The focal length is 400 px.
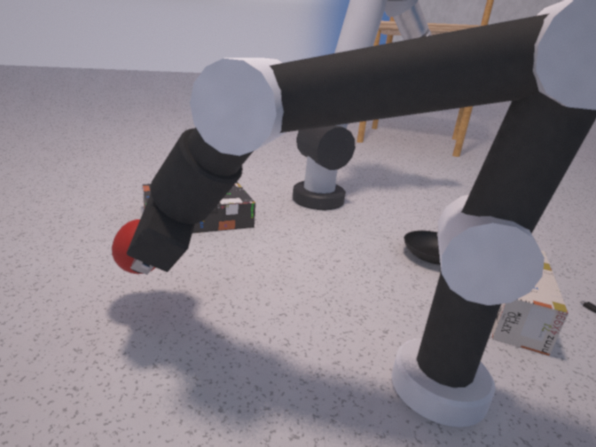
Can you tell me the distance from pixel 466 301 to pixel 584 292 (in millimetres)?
463

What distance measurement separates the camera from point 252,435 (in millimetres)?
386

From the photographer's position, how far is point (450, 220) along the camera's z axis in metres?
0.39

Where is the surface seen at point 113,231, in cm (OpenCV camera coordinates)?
(-36.0, 1.6, 74.5)

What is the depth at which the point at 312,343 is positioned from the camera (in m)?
0.52

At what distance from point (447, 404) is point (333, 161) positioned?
60.1 centimetres

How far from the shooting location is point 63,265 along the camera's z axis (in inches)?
24.42

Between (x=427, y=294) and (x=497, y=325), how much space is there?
0.12 m

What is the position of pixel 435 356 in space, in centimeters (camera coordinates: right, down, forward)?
(14.2, 13.9, 42.5)

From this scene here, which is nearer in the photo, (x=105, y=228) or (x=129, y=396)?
(x=129, y=396)

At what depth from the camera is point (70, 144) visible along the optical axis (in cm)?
129.8

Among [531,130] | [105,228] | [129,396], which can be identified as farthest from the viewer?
[105,228]

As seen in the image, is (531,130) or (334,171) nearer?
(531,130)

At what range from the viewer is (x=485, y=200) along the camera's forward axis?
0.36m

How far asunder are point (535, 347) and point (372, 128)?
162.2cm

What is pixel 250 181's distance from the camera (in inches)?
43.34

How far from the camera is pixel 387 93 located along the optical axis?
1.055ft

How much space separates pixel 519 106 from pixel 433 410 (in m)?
0.30

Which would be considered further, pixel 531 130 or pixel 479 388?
pixel 479 388

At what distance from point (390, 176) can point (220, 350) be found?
917mm

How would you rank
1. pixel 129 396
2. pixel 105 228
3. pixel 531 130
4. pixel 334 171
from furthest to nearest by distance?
pixel 334 171 > pixel 105 228 > pixel 129 396 > pixel 531 130

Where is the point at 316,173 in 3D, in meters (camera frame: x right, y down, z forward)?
(0.041, -0.119, 0.939)

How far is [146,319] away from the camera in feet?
1.72
